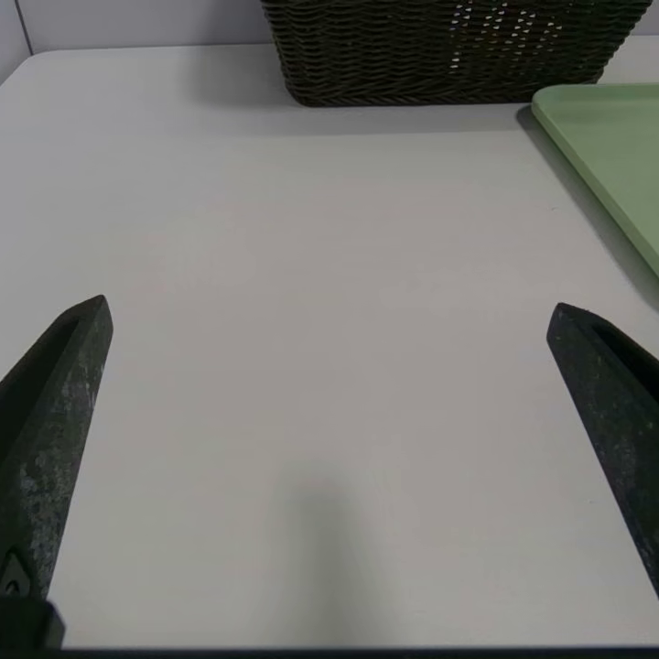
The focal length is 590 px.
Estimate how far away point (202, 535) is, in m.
0.19
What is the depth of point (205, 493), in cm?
20.3
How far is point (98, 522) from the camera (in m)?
0.20
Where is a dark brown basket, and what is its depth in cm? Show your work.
Position in the image: (371, 51)
Edges: (278, 53), (613, 53)
Apparent span = 613 − 278 = 335 px
True span ≈ 23.6 cm
Distance from the camera = focal length × true span / apparent span = 590 × 23.6 / 335 = 41.6 cm
